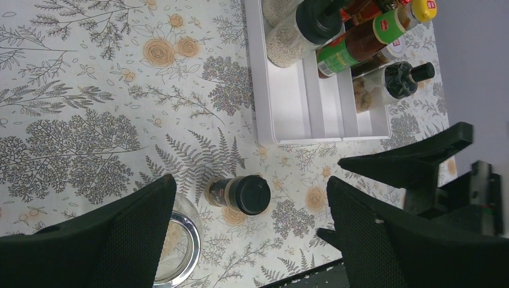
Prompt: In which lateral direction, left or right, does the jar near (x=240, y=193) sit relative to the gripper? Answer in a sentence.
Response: In the photo, the jar near (x=240, y=193) is found to the left of the gripper.

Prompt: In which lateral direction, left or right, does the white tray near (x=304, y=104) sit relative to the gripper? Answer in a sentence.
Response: In the photo, the white tray near (x=304, y=104) is found to the right of the gripper.

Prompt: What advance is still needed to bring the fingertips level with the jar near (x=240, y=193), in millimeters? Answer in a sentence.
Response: The remaining forward travel before the fingers are even with the jar near (x=240, y=193) is 48 millimeters.

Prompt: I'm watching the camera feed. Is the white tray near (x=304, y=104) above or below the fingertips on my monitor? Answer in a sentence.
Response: The white tray near (x=304, y=104) appears above the fingertips in the 2D image.

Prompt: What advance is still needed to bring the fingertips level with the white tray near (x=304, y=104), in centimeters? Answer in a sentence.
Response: The remaining forward travel before the fingers are even with the white tray near (x=304, y=104) is 25.9 centimeters.

